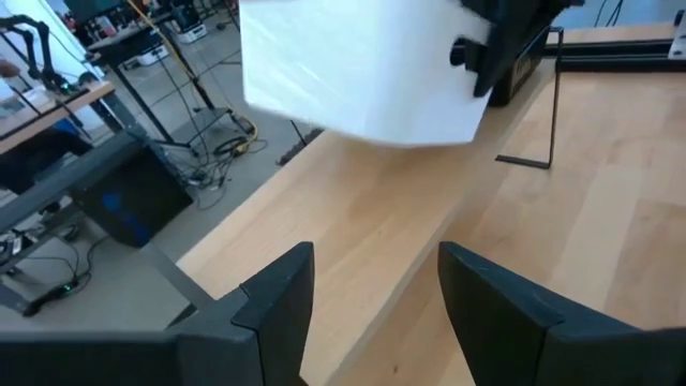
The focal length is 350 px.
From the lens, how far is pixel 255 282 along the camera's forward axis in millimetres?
76

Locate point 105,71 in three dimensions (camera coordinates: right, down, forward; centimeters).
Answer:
(-196.8, -102.2, 280.8)

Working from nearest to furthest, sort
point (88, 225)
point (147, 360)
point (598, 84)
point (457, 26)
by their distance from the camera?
point (147, 360), point (457, 26), point (598, 84), point (88, 225)

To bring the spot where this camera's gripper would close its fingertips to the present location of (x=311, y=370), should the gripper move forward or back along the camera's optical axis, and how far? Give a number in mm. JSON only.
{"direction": "forward", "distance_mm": 94}

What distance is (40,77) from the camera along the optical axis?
7.457ft

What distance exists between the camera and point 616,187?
16.03 inches

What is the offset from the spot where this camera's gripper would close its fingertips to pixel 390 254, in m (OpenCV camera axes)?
(0.022, 0.023, 0.139)

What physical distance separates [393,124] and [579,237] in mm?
288

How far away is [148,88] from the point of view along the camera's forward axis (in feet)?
13.04

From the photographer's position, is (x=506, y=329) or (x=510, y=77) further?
(x=510, y=77)

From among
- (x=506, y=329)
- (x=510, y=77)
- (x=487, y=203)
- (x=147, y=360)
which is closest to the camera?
(x=147, y=360)

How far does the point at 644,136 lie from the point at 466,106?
36.3 cm

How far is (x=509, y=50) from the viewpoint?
0.733 ft

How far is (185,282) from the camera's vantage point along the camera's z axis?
27.8 cm

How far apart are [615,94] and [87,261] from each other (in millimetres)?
2966

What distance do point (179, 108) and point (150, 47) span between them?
3.160 feet

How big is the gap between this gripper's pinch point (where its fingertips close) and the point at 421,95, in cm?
14.3

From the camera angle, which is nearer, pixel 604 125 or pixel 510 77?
pixel 510 77

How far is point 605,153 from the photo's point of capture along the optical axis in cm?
45.0

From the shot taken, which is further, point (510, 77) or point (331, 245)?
point (510, 77)

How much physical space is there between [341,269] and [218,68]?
4819 mm

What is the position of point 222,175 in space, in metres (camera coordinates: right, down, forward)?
(-0.956, -0.161, 2.686)

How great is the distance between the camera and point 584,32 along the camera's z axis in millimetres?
674

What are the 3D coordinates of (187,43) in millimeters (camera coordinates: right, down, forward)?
(-2302, -2215, 4989)

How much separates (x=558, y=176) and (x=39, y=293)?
3.01 m

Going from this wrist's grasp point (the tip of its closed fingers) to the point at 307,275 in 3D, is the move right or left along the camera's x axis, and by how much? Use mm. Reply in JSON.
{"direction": "left", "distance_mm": 20}

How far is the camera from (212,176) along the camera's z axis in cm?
272.2
